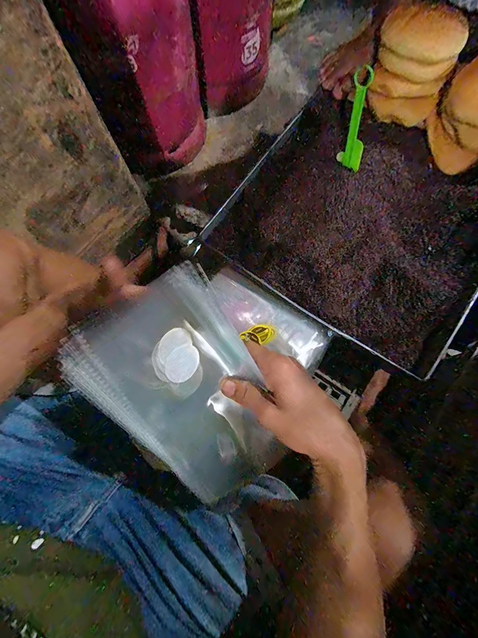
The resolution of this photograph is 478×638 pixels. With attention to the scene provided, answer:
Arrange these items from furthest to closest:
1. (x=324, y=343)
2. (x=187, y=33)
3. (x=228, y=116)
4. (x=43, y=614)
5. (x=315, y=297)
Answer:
1. (x=228, y=116)
2. (x=187, y=33)
3. (x=315, y=297)
4. (x=324, y=343)
5. (x=43, y=614)

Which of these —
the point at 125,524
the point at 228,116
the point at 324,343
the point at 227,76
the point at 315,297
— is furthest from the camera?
the point at 228,116

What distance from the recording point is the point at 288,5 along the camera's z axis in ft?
2.913

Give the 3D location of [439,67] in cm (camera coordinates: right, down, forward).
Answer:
(33.0, -41.4, 46.9)

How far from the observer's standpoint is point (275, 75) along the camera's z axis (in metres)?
0.961

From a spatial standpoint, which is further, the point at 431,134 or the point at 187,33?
the point at 187,33

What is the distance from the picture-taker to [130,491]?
0.361 metres

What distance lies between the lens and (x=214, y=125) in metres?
0.897

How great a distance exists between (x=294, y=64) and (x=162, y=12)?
59.2cm

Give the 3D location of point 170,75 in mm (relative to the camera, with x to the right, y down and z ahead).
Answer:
(-164, -585, 685)

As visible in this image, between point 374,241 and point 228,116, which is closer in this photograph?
point 374,241

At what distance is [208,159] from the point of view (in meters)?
0.892

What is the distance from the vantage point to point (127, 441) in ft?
1.282

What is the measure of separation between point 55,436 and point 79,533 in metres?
0.116

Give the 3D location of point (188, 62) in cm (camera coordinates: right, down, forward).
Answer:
(-12.2, -61.8, 68.7)

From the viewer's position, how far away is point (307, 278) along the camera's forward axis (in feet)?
1.722

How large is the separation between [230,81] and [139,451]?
3.173ft

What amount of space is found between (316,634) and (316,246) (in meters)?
0.499

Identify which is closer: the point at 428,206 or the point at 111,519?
the point at 111,519

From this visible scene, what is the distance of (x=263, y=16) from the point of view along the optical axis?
2.392 feet

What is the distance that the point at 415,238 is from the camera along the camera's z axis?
1.697ft

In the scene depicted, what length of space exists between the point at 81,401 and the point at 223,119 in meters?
0.915

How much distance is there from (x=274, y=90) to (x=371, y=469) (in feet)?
3.721
